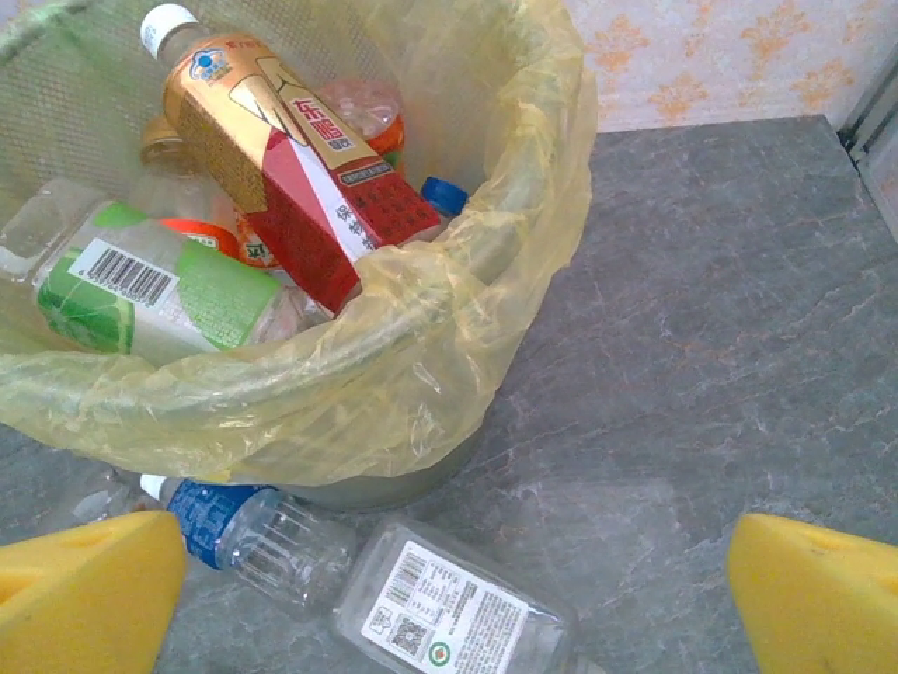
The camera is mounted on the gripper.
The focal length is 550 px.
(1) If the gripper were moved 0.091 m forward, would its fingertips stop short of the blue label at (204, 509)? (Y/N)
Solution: Y
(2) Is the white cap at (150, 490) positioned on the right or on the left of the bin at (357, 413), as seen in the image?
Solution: left
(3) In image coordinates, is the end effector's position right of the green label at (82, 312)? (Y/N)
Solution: Y
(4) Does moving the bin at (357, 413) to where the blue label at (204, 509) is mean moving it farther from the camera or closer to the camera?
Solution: farther
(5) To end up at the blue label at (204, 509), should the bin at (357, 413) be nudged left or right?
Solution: left
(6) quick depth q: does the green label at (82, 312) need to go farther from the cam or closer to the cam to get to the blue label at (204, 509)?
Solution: farther
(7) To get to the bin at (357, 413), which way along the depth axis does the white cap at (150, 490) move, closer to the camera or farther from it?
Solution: closer
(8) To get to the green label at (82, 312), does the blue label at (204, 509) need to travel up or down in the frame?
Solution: up
